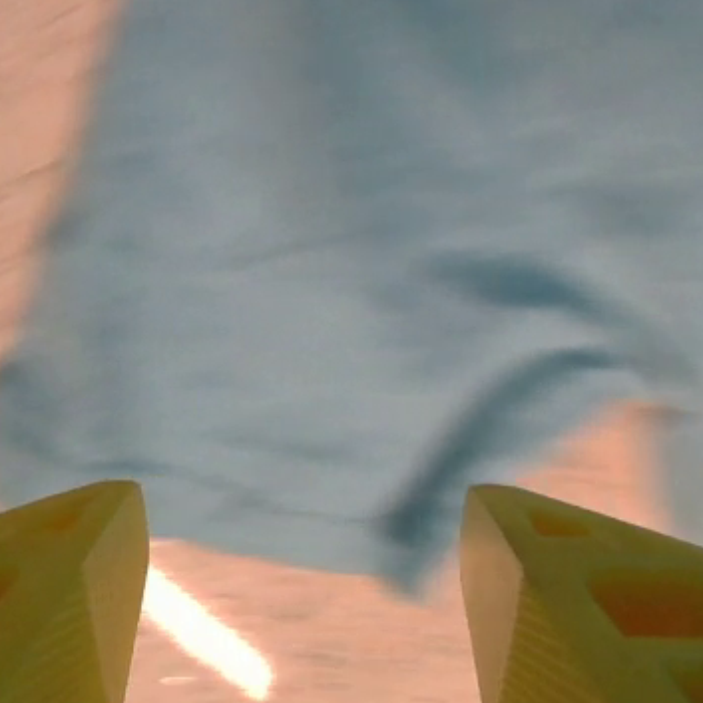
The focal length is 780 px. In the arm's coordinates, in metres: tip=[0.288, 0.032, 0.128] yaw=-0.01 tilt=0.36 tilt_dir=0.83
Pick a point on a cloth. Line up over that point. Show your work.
Cloth: pixel (516, 98)
Where the gripper would land: (197, 278)
Offset right in the image ~ 0.090 m
Offset up in the image ~ 0.047 m
Image right, in the arm's axes = (cos(yaw), sin(yaw)) = (cos(-0.01), sin(-0.01)) = (1.000, -0.010)
Image up, in the arm's axes = (-sin(yaw), cos(yaw)) = (0.010, 1.000)
Move = offset right * image right + offset up * image up = 0.090 * (1.000, -0.010) + 0.047 * (0.010, 1.000) = (0.090, 0.046) m
Target = tip + move = (0.288, 0.032) + (0.090, 0.046) = (0.378, 0.078) m
Distance to move = sqrt(0.090**2 + 0.046**2) = 0.101 m
Lined up to begin with (within 0.02 m)? 0.101 >= 0.02, so no
